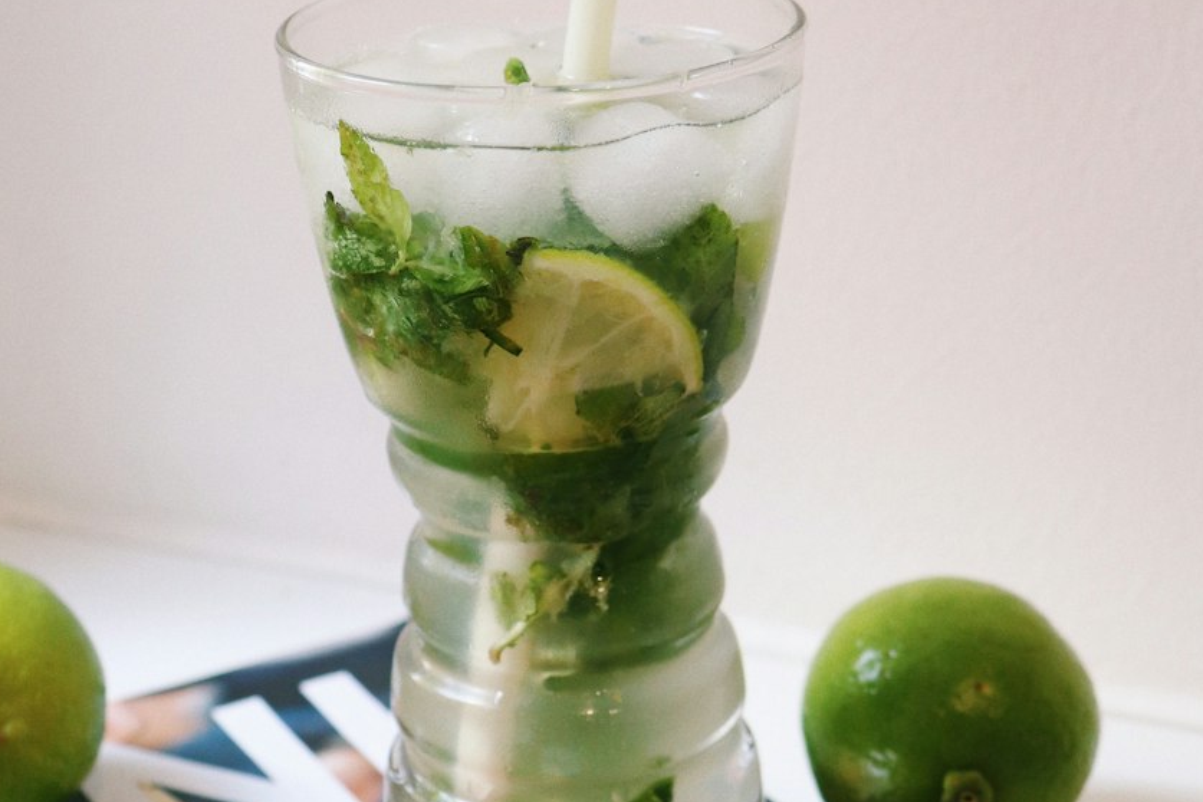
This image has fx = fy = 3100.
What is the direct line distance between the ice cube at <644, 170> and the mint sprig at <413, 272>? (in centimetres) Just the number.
3.8
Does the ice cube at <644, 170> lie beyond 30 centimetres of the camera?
yes
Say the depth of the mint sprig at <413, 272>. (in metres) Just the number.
0.464
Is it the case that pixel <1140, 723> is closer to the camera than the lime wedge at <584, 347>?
no
